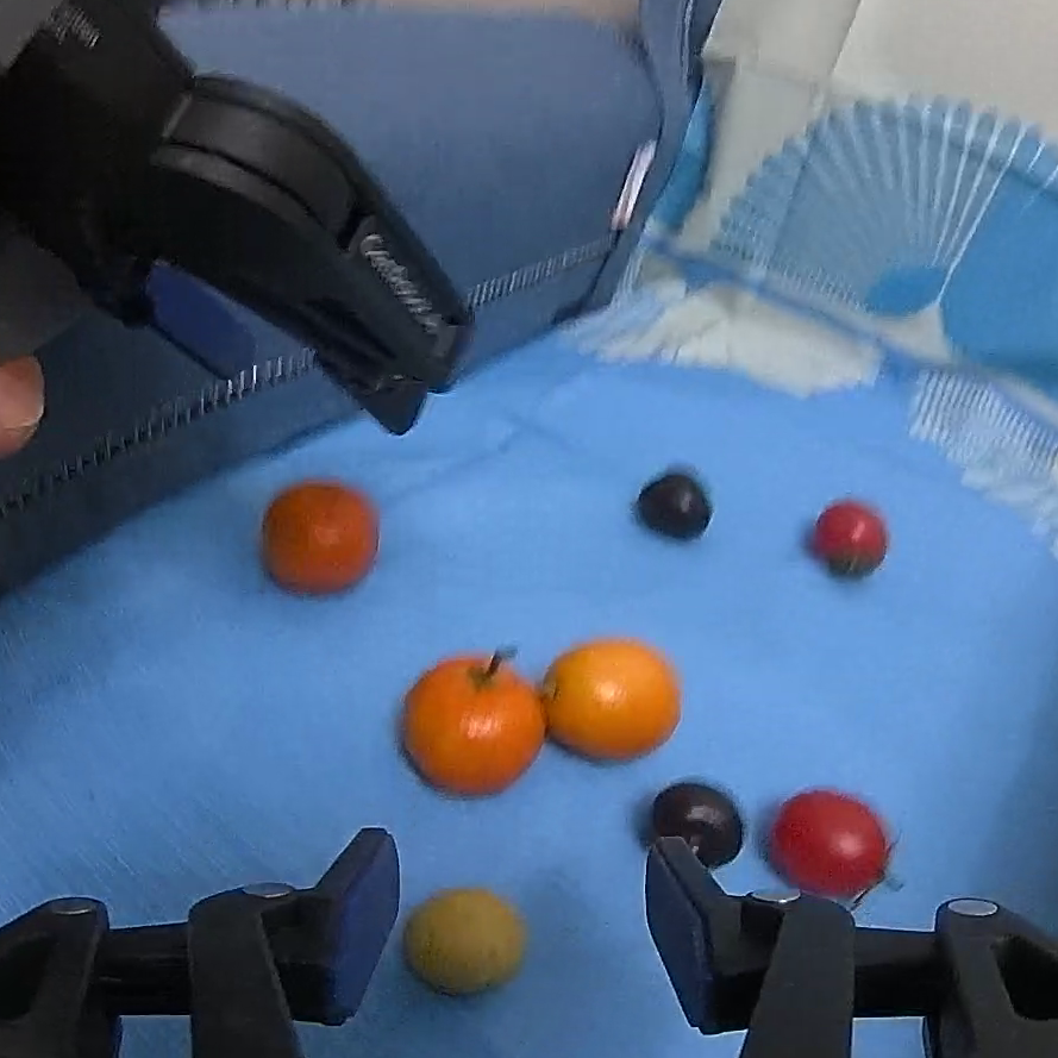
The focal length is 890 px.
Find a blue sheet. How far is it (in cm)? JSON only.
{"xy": [57, 752], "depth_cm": 22.7}
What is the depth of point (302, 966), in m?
0.089
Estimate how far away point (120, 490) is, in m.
0.292
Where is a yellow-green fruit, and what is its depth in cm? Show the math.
Pixel: (464, 939)
Endpoints: (462, 887), (468, 996)
Size in the image = sqrt((468 - 462)^2 + (996 - 887)^2) = 109 px
Real size ≈ 2.6 cm
Depth = focal length * real size / size in the image = 890 * 2.6 / 109 = 21.2 cm
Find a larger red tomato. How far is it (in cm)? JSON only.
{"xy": [831, 841], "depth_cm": 23.0}
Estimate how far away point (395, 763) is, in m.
0.249
